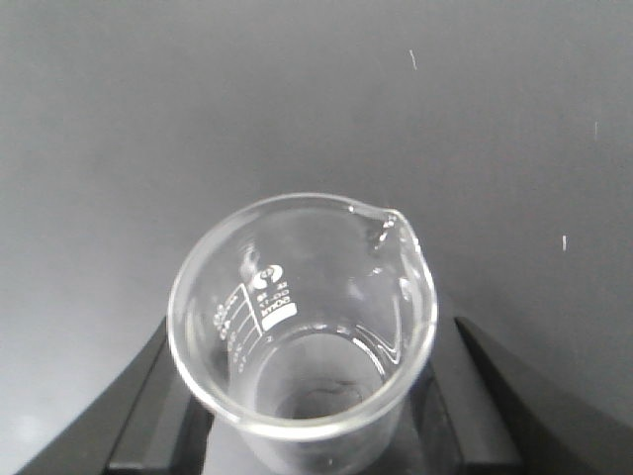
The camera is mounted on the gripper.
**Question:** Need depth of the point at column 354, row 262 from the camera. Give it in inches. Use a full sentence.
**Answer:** Looking through the camera, the point at column 354, row 262 is about 4.8 in away.

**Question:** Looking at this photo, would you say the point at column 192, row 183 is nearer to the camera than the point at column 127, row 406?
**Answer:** No

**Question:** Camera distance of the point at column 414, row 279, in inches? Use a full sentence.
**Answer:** The scene depth at the point at column 414, row 279 is 4.0 in.

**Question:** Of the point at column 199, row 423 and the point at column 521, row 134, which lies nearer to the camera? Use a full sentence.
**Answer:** Depth-wise, of the point at column 199, row 423 and the point at column 521, row 134, the nearer is the point at column 199, row 423.

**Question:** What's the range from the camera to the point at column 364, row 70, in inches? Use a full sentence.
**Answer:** Measured from the camera, the point at column 364, row 70 is 8.6 in away.

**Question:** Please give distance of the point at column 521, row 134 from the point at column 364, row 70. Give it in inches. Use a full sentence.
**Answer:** A straight line from the point at column 521, row 134 to the point at column 364, row 70 would be 2.8 in long.

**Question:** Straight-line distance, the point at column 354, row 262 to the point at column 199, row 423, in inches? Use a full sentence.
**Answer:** The distance from the point at column 354, row 262 to the point at column 199, row 423 is 2.0 in.

